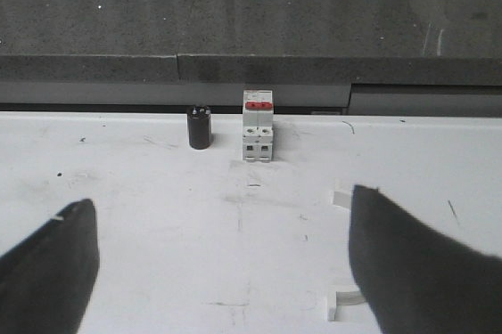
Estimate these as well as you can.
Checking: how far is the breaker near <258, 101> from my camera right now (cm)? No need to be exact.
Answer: About 51 cm from the camera.
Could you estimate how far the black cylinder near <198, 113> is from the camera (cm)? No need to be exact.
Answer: Its depth is about 53 cm.
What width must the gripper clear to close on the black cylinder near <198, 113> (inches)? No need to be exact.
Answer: Probably around 1 in.
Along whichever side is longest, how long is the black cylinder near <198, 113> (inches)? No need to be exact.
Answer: Around 2 in, longest side.
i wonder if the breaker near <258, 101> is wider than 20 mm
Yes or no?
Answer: Yes
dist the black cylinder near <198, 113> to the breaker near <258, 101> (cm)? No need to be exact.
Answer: Roughly 7 cm.
